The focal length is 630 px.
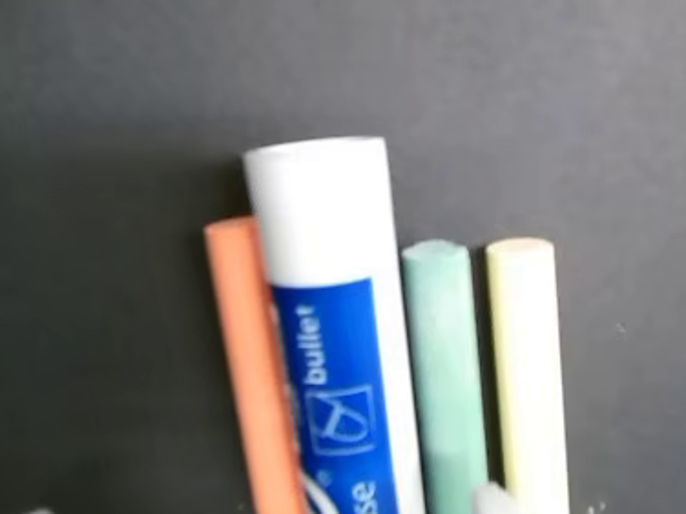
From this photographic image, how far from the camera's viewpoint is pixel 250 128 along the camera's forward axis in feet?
0.293

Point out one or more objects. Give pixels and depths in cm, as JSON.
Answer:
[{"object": "pale green stick", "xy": [446, 376], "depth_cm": 8.9}, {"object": "blue marker", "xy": [336, 394], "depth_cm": 8.2}, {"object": "thin orange stick", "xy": [263, 431], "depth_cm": 9.5}, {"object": "yellow stick", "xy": [526, 376], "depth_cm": 8.8}]

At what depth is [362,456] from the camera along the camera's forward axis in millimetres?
85

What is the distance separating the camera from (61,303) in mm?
100

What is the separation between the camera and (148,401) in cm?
10.4

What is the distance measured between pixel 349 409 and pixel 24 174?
0.056m

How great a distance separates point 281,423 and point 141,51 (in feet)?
0.180

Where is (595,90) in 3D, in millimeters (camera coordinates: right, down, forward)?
(34, -23, 82)

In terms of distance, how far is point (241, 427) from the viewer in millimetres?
97

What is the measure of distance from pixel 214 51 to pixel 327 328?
0.040 meters

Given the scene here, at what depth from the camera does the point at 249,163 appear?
7.9 cm

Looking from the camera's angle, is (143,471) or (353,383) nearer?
(353,383)

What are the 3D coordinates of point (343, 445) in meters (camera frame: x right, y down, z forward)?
(0.000, 0.024, 0.084)

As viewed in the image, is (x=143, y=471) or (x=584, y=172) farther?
(x=143, y=471)

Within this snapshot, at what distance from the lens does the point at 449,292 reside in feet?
0.282

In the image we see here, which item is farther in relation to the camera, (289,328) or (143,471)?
(143,471)

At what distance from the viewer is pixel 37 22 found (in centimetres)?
8.8
